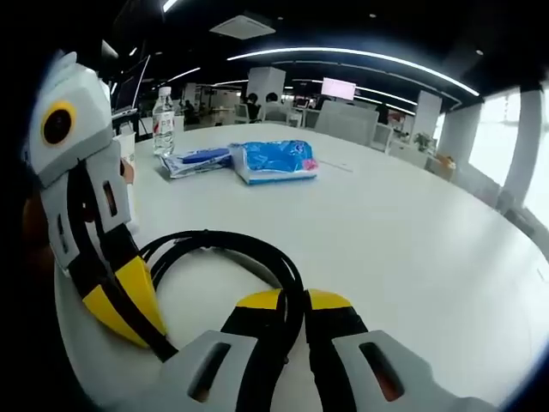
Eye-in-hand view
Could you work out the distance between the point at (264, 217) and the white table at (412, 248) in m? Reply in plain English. That's roughly 0.2 m.
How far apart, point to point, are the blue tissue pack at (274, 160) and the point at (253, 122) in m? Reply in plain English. Straight line: 3.4 m.
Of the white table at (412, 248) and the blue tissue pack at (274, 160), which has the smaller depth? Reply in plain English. That would be the white table.
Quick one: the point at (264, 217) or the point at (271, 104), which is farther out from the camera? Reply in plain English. I think the point at (271, 104).
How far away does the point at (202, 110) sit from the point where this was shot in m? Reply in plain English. About 4.4 m from the camera.
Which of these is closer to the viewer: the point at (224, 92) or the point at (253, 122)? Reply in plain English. The point at (253, 122), I think.
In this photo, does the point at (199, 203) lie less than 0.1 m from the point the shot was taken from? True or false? False.
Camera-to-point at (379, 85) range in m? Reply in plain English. Depth: 3.8 m.
